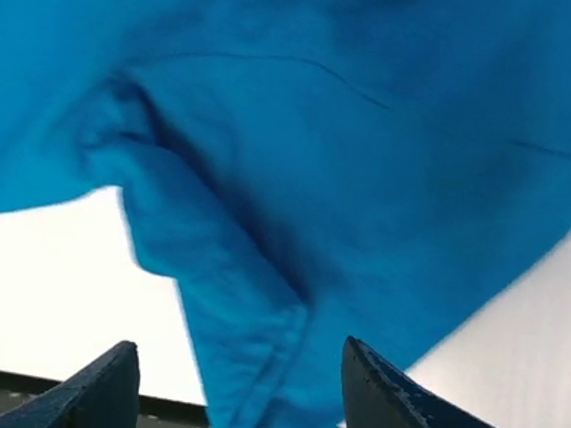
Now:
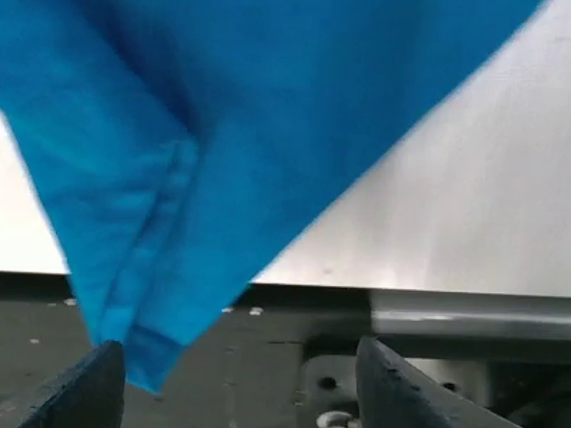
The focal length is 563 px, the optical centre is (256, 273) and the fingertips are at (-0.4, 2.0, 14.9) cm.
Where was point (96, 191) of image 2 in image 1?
[231, 338]
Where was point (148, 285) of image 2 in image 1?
[263, 414]
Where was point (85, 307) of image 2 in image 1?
[214, 425]
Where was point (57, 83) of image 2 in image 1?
[219, 265]
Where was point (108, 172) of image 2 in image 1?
[241, 326]
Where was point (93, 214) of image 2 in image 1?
[228, 355]
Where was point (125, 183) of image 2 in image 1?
[252, 336]
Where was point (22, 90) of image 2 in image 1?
[194, 269]
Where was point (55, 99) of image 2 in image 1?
[216, 276]
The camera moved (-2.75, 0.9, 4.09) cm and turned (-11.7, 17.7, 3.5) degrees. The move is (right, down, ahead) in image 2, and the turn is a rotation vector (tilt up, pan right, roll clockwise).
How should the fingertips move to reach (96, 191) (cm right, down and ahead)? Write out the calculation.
Match in image 1: (231, 338)
Lens distortion: small
Without the rotation = (231, 338) rotated by (11.7, -17.7, -3.5) degrees = (49, 229)
Shift in x = 49 − 96 = -47 px
Pixels from centre = 49 − 256 = -207 px
Depth = (focal length × move right − pixels from centre × move ahead) / shift = (563 × (-2.75) − (-207) × 4.09) / (-47) = (-1548.25 − (-846.63)) / (-47) = -701.62 / (-47) = 14.9 cm
Right of the camera = (x − centre x) × depth / focal length = (96 − 256) × 14.9 / 563 = -4.2 cm
Down from the camera = (y − centre y) × depth / focal length = (191 − 273) × 14.9 / 563 = -2.2 cm
Offset = (right, down, depth) − fingertips = (-4.2, -2.2, 14.9) − (-0.4, 2.0, 14.9) = (-3.8, -4.2, 0.0) cm
If I closed now, would that point be between the fingertips? no
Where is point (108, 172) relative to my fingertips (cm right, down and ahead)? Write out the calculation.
Match in image 1: (241, 326)
Lens distortion: small
Without the rotation = (241, 326) rotated by (11.7, -17.7, -3.5) degrees = (59, 216)
Shift in x = 59 − 108 = -49 px
Pixels from centre = 59 − 256 = -197 px
Depth = (focal length × move right − pixels from centre × move ahead) / shift = (563 × (-2.75) − (-197) × 4.09) / (-49) = (-1548.25 − (-805.73)) / (-49) = -742.52 / (-49) = 15.2 cm
Right of the camera = (x − centre x) × depth / focal length = (108 − 256) × 15.2 / 563 = -4.0 cm
Down from the camera = (y − centre y) × depth / focal length = (172 − 273) × 15.2 / 563 = -2.7 cm
Offset = (right, down, depth) − fingertips = (-4.0, -2.7, 15.2) − (-0.4, 2.0, 14.9) = (-3.6, -4.7, 0.3) cm
If I closed now, would that point be between the fingertips? no
